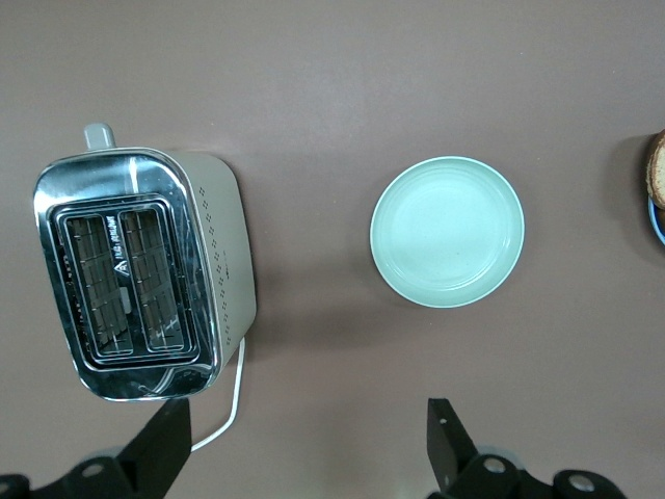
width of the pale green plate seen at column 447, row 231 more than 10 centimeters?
Yes.

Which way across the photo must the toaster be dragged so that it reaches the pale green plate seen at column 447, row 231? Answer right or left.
Right.

